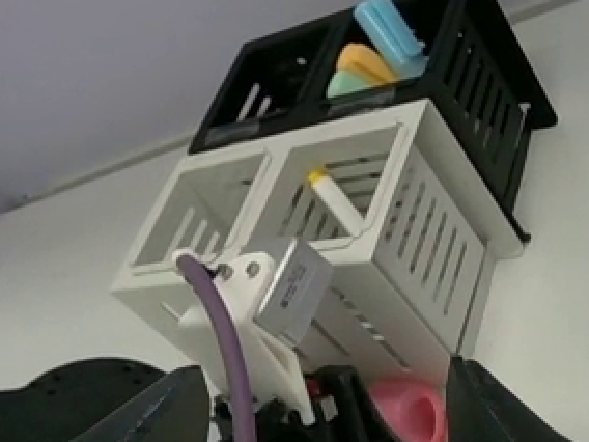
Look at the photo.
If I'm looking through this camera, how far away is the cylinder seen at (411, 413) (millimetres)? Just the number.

421

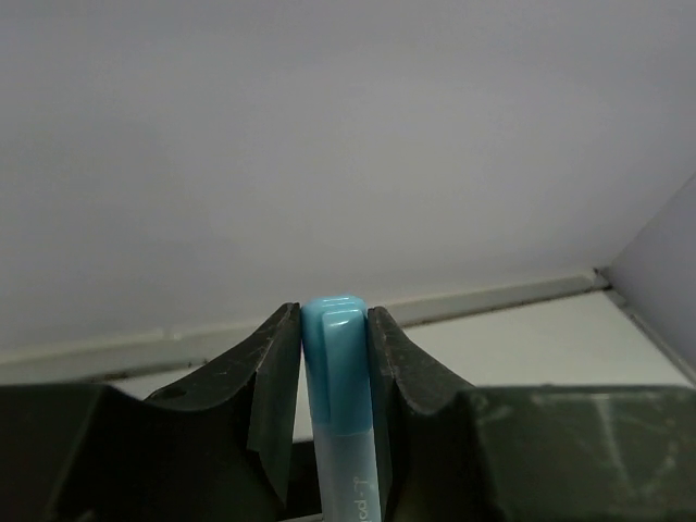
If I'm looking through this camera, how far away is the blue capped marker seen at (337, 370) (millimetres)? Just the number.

132

